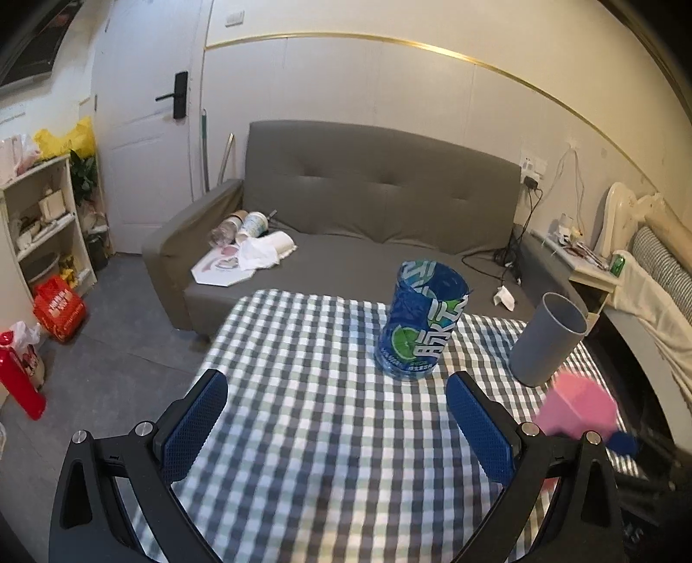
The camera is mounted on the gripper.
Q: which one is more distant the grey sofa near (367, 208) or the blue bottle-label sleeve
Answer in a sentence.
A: I think the grey sofa.
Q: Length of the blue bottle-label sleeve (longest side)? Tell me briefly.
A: About 12.1cm, I think.
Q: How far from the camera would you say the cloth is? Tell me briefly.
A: About 28.9cm.
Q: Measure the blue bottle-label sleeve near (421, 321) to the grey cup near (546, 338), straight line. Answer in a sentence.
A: The distance is about 15.7cm.
